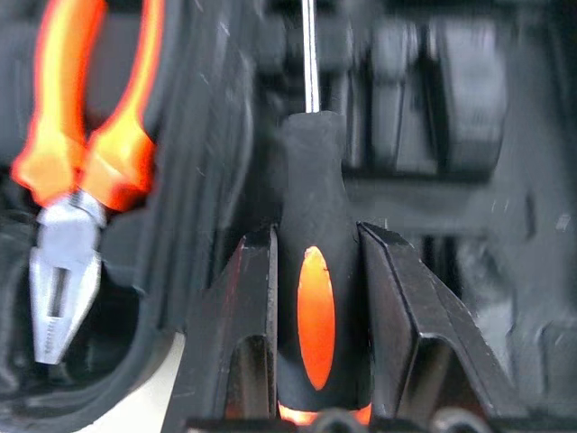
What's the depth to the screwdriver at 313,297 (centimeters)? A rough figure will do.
8 centimeters
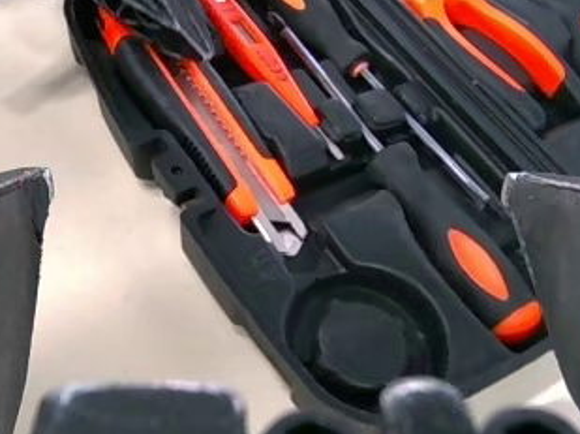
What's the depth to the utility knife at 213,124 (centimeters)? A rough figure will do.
30 centimeters
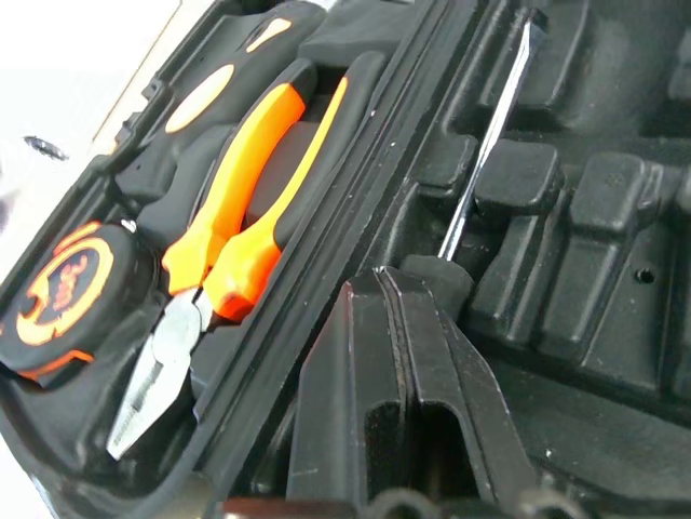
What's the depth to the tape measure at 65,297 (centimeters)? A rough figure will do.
15 centimeters
